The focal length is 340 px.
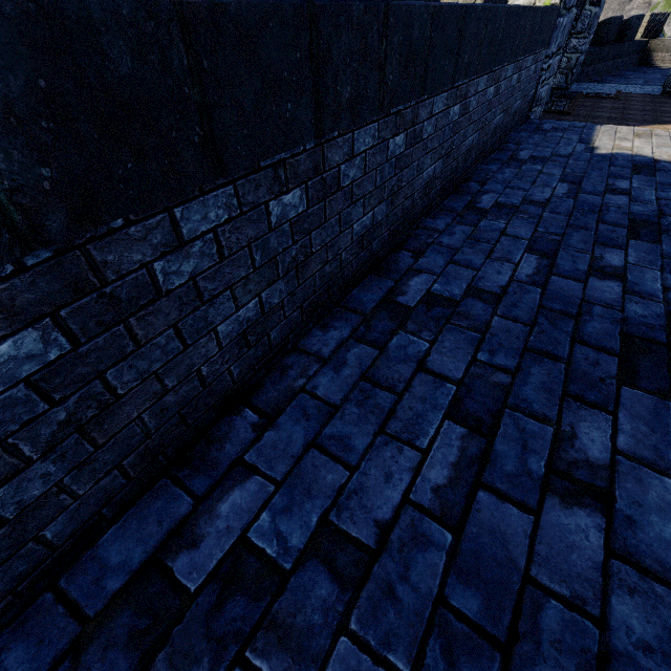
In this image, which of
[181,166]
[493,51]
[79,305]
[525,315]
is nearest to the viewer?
[79,305]

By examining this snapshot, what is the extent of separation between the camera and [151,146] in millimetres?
1111

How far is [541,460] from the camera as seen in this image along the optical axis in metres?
1.67

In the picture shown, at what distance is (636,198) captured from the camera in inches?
157

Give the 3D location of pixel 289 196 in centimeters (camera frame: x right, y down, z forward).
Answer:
(-24, -73, 177)

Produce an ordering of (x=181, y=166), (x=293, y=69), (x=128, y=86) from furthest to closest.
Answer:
(x=293, y=69), (x=181, y=166), (x=128, y=86)

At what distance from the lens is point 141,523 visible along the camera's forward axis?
1.50 meters

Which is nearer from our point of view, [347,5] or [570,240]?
[347,5]

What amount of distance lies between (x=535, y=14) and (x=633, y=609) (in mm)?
6556

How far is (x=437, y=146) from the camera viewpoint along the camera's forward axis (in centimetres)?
332

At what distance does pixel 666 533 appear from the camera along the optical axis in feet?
4.70

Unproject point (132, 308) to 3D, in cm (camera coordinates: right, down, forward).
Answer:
(-77, -10, 127)

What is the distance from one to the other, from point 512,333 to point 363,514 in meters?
1.61

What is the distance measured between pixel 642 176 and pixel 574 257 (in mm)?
2802

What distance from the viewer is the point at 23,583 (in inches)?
51.2

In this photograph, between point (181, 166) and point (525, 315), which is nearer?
point (181, 166)

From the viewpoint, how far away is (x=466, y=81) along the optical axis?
3320 millimetres

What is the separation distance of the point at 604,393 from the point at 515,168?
4.07 m

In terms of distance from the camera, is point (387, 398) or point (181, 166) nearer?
point (181, 166)

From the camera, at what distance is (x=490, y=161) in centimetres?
506

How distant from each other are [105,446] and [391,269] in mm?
2384

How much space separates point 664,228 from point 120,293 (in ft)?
15.7

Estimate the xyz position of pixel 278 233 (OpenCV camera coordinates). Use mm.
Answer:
(-307, -549, 1803)
